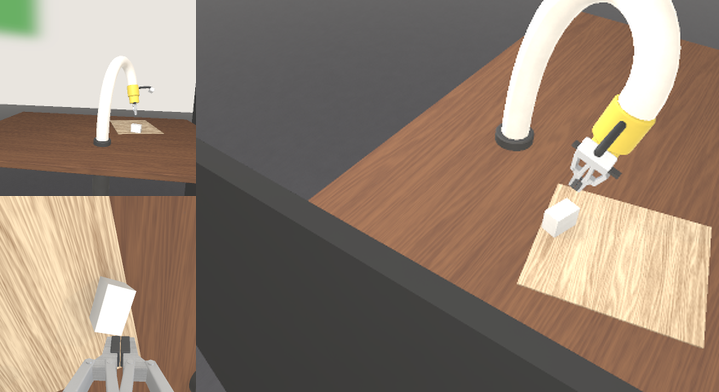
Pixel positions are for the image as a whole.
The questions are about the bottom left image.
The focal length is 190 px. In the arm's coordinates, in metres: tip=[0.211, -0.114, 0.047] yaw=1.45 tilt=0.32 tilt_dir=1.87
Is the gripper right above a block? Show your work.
Block: at (111, 306)
Where the gripper would land: (106, 318)
Error right in the picture: about 0.006 m
Error up in the picture: about 0.015 m
Picture right, in the arm's axes = (cos(yaw), sin(yaw)) = (cos(1.45), sin(1.45)) = (0.121, 0.993)
Picture up, in the arm's axes = (-sin(yaw), cos(yaw)) = (-0.993, 0.121)
Move = error right * picture right + error up * picture up = 0.006 * (0.121, 0.993) + 0.015 * (-0.993, 0.121) = (-0.014, 0.008) m
Goal = tip + move = (0.211, -0.114) + (-0.014, 0.008) = (0.197, -0.106) m
Length of the move = sqrt((-0.014)^2 + 0.008^2) = 0.016 m
Lined up (within 0.02 m)? 0.016 < 0.02, so yes
